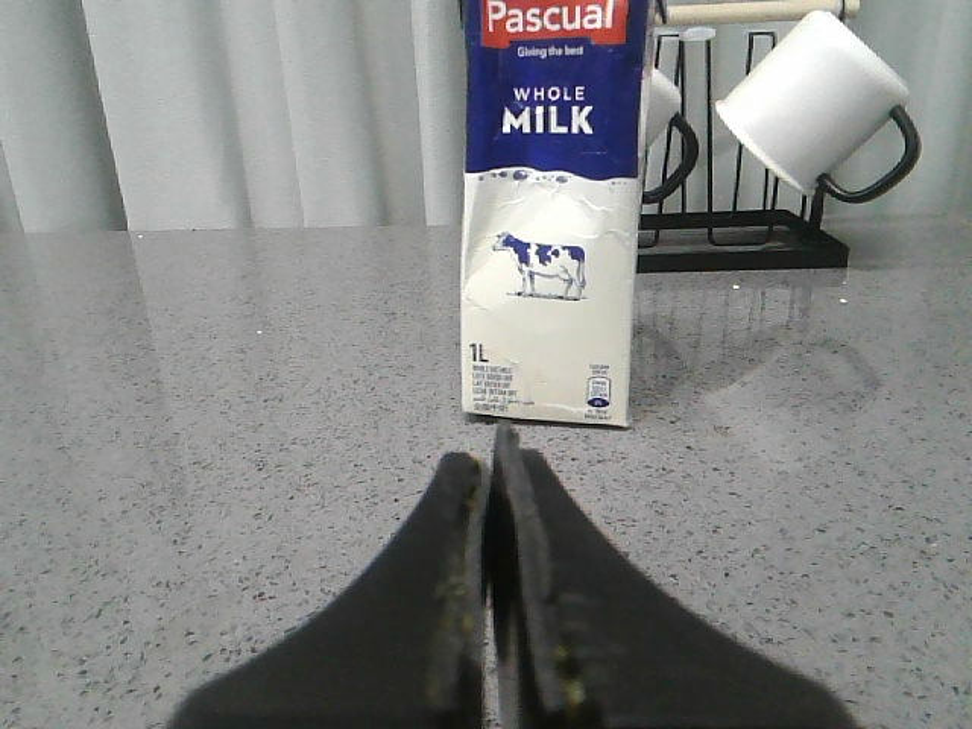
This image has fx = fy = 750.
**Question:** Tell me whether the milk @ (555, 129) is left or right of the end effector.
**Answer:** right

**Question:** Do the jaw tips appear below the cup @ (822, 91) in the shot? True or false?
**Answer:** true

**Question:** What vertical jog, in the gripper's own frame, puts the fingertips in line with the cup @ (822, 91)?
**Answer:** 4.9 centimeters up

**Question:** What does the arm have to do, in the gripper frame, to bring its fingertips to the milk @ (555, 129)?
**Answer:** 2.9 centimeters right / 4.4 centimeters up / 20.0 centimeters forward

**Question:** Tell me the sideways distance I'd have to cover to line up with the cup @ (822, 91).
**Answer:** 21.2 centimeters right

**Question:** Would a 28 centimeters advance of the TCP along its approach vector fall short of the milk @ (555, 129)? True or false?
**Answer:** false

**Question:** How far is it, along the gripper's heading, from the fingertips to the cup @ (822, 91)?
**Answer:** about 38.8 centimeters

